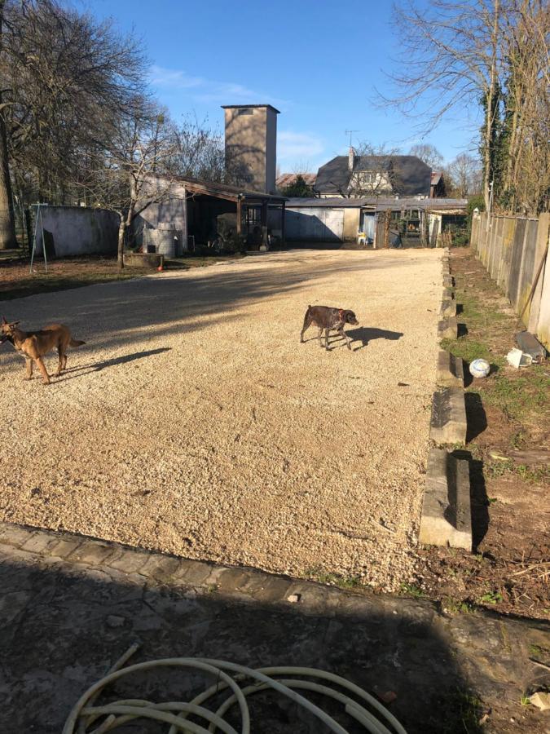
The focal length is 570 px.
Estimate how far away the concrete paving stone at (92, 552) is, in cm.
320.7
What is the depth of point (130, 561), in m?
3.137
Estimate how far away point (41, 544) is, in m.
3.316
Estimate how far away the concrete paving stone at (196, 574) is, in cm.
302.1
